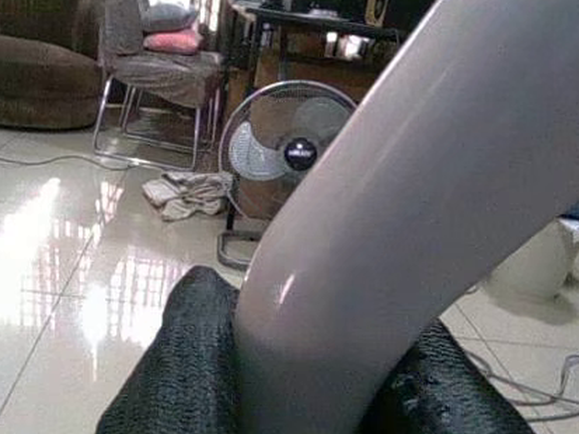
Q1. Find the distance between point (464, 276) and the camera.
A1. Estimated at 6.8 cm.

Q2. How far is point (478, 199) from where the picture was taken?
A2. Depth: 6.3 cm.

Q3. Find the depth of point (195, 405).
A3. Maybe 6.1 cm.

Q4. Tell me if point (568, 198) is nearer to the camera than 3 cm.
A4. No.

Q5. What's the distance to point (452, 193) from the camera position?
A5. About 6.3 cm from the camera.

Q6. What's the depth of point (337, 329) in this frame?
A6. The camera is 6.6 cm from point (337, 329).

